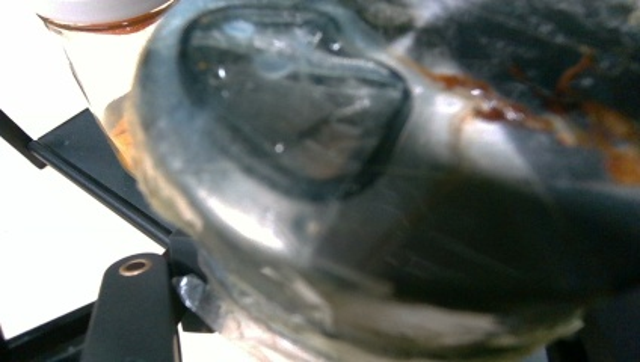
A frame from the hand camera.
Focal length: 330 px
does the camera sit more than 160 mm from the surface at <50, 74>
Yes.

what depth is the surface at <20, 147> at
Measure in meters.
0.201

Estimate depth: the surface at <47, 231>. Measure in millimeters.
189

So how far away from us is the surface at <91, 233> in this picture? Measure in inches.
7.5

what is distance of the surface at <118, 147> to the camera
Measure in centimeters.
17.5

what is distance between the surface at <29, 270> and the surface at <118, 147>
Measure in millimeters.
82

